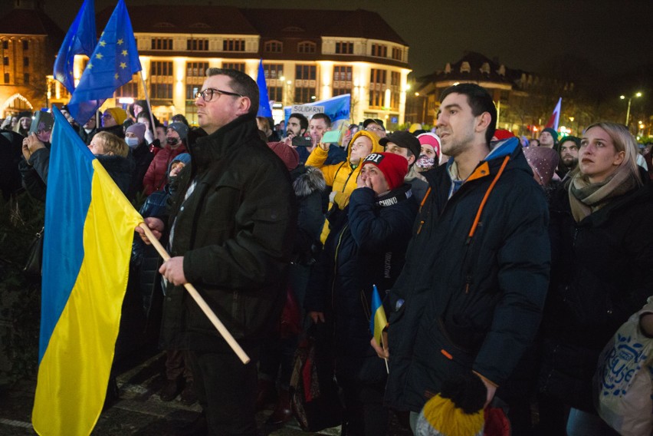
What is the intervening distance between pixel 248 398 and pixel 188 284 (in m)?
0.72

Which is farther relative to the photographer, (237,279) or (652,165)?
(652,165)

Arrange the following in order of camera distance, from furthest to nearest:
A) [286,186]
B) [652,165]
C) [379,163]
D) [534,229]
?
[652,165]
[379,163]
[286,186]
[534,229]

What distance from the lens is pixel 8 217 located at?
4.95m

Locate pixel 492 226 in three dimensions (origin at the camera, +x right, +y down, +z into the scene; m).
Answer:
(0.69, 0.04, 2.55)

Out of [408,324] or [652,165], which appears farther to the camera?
[652,165]

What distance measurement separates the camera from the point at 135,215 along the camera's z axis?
3.28 metres

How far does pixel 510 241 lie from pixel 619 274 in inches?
36.4

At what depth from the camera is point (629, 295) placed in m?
3.03

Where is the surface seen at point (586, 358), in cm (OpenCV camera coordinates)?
(134, 72, 319)

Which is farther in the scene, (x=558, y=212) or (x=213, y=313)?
(x=558, y=212)

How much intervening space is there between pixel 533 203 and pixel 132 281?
3.49m

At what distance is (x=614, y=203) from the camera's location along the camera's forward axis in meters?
3.13

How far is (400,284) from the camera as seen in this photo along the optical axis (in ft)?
10.1

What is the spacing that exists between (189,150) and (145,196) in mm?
3614

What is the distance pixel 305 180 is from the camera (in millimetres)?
4895

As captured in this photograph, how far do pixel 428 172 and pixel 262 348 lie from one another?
252 centimetres

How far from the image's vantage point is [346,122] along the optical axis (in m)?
10.8

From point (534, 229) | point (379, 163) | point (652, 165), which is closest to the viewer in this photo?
point (534, 229)

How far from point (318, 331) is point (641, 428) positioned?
82.6 inches

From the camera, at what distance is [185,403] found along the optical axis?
4.70m

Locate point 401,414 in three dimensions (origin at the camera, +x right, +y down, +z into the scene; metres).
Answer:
(0.45, 1.19, 3.76)

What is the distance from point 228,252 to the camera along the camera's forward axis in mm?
2922
